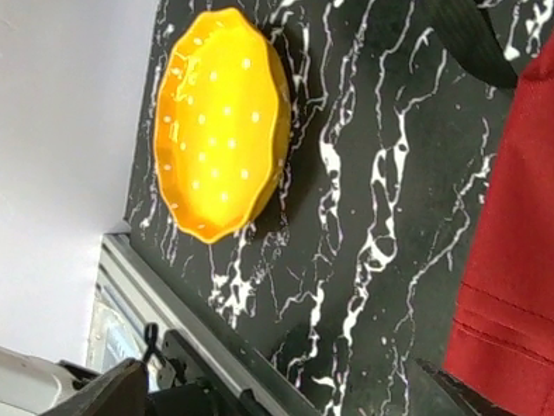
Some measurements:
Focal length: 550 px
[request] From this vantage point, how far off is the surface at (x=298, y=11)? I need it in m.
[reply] 0.363 m
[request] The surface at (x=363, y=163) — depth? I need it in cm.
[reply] 32.2 cm
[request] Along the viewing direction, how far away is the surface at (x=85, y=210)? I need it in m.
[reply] 0.715 m
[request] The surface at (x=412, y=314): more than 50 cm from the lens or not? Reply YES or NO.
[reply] NO
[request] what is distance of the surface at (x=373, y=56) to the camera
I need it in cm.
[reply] 31.1 cm
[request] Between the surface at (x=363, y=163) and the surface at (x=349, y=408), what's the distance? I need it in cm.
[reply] 15.4 cm
